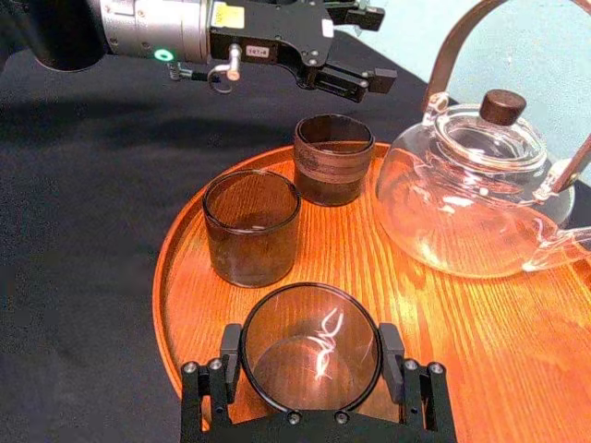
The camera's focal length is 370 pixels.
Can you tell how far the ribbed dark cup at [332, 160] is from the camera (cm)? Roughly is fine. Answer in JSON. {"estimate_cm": 30}
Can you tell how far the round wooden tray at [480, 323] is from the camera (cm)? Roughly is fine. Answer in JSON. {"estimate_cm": 25}
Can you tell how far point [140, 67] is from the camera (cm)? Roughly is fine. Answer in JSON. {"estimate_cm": 56}
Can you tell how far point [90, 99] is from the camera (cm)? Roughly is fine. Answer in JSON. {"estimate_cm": 48}
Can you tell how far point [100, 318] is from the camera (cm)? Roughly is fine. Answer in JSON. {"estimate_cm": 24}
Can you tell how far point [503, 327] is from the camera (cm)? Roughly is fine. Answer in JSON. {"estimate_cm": 25}
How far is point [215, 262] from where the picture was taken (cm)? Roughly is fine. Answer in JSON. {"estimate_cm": 26}
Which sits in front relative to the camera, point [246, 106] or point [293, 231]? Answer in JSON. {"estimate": "point [293, 231]"}
